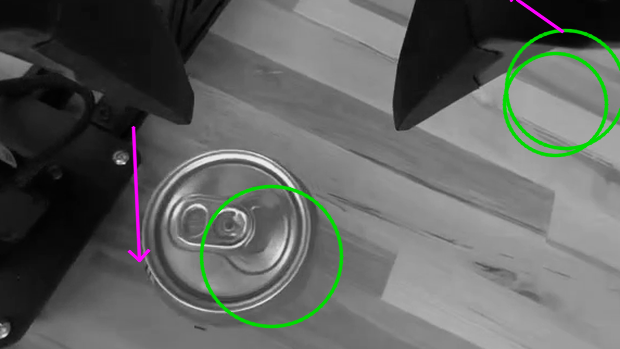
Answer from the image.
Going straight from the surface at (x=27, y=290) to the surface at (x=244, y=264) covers 15.9 cm.
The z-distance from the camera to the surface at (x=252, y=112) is 27.0 cm.
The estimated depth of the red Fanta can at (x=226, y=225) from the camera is 11.9 cm.
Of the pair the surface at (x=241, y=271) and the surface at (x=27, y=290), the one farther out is the surface at (x=27, y=290).
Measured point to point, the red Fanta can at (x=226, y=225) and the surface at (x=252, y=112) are 16.5 cm apart.
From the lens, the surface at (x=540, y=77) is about 30.7 cm away.
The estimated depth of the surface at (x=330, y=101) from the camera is 27.9 cm.
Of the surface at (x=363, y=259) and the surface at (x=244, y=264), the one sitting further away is the surface at (x=363, y=259).
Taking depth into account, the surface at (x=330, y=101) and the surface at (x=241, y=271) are 19.0 cm apart.
